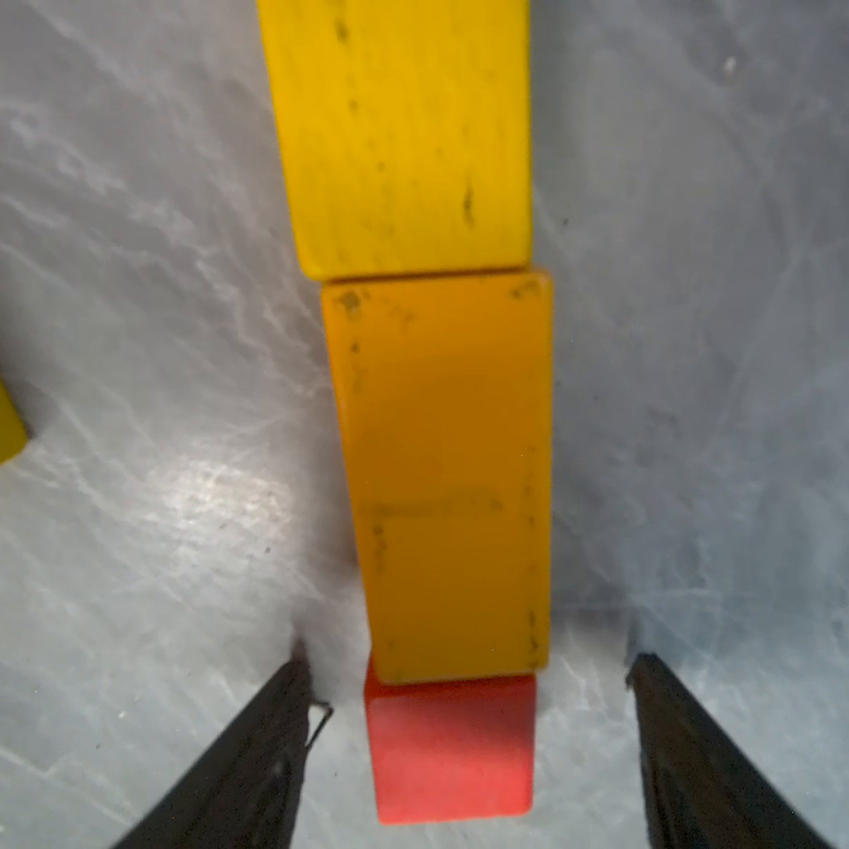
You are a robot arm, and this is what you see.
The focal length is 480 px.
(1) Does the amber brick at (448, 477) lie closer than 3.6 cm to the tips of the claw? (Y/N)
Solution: N.
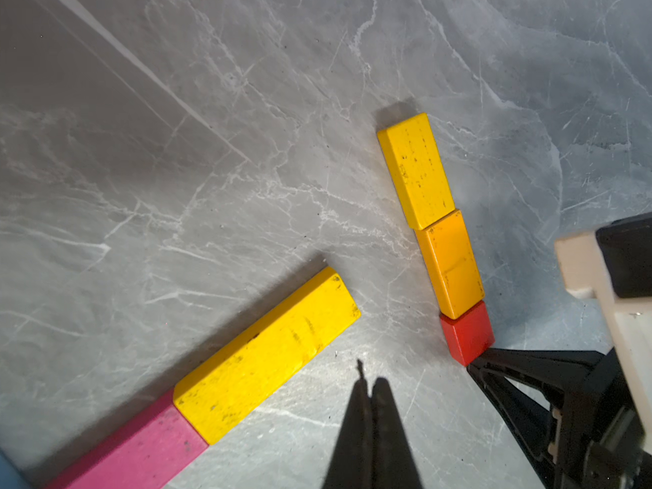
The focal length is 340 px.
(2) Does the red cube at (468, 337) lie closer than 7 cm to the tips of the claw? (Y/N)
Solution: N.
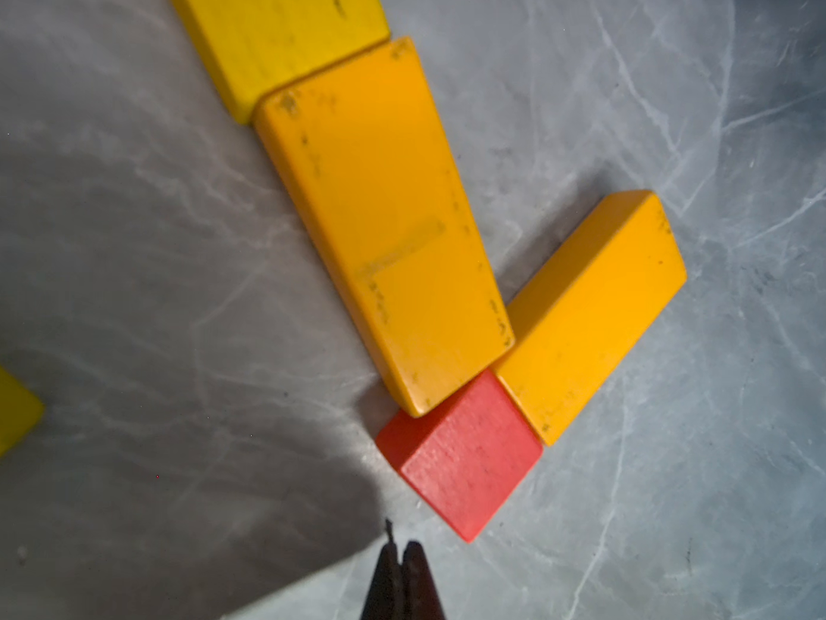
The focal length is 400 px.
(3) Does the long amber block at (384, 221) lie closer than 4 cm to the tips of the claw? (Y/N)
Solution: N.
